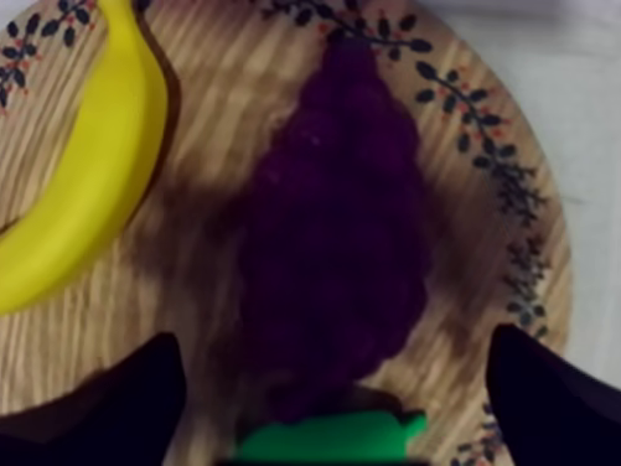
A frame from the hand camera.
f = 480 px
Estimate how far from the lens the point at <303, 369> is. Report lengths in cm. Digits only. 14.9
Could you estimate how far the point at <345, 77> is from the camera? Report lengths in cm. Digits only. 14.6
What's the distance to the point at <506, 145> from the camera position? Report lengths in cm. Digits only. 17.1
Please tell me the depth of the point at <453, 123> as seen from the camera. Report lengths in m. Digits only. 0.170
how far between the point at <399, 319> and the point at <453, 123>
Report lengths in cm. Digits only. 7.6
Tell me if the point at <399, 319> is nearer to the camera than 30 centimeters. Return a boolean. true
